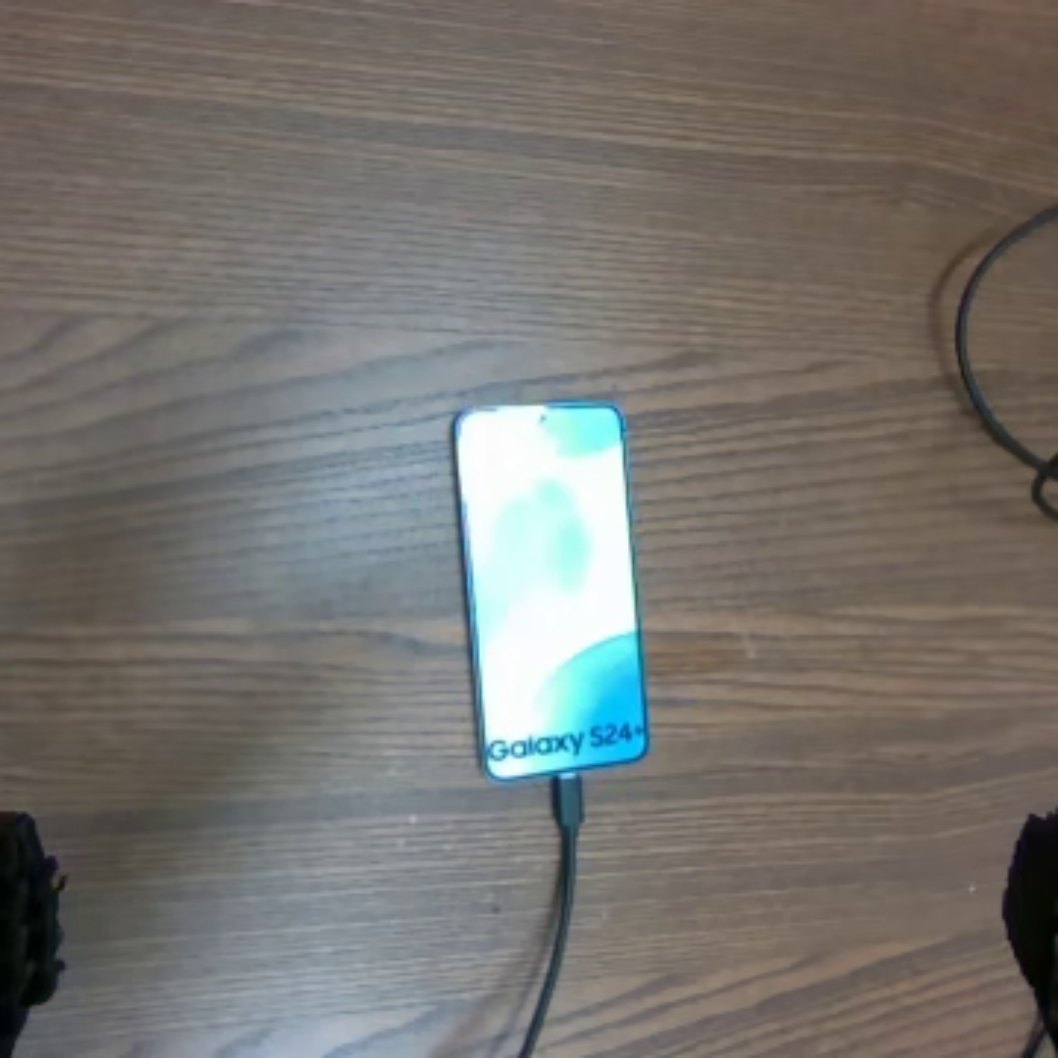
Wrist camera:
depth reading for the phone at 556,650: 41.1 cm
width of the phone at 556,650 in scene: 7.4 cm
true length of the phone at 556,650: 15.7 cm
